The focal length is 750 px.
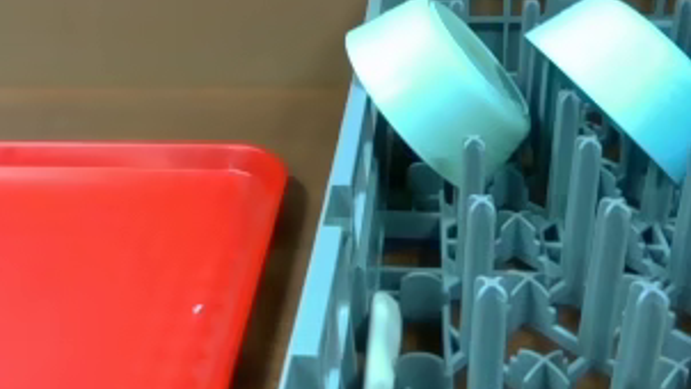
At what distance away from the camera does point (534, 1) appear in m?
0.54

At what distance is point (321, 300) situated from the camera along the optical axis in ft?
0.79

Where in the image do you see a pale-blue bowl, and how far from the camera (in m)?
(628, 76), 0.367 m

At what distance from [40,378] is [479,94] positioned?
9.87 inches

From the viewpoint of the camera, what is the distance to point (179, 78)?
2.113ft

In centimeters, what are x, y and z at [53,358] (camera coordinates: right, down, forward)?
(-14.2, 7.8, 36.7)

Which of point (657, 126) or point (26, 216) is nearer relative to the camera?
point (657, 126)

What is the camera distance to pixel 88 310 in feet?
1.30

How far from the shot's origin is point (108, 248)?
440mm

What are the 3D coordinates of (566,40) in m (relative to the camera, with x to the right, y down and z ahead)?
(0.116, -0.082, 0.386)

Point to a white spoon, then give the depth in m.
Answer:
(380, 385), 0.310 m

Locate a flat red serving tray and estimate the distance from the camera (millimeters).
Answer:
(42, 271), 426 millimeters

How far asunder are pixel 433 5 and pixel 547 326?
0.17 metres

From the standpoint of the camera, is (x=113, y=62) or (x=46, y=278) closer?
(x=46, y=278)

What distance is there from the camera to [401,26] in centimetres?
38.6

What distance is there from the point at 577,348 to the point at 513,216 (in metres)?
0.08

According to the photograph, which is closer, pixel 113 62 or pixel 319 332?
pixel 319 332

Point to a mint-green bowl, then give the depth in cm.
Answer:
(435, 83), 36.8 cm

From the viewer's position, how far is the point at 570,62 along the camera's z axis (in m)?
0.37

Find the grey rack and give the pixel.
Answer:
[362,227]

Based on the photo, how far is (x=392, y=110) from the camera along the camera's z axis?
1.216 ft

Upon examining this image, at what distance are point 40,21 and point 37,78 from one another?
0.184 feet
